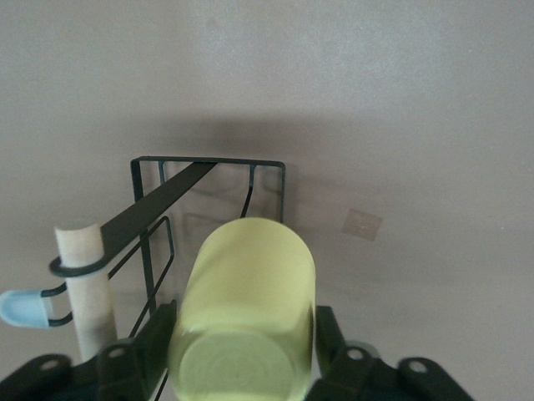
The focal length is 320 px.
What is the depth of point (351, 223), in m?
0.281
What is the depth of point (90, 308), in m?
0.119
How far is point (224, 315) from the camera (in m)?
0.123
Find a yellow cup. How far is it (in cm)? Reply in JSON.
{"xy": [239, 347], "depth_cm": 12.2}
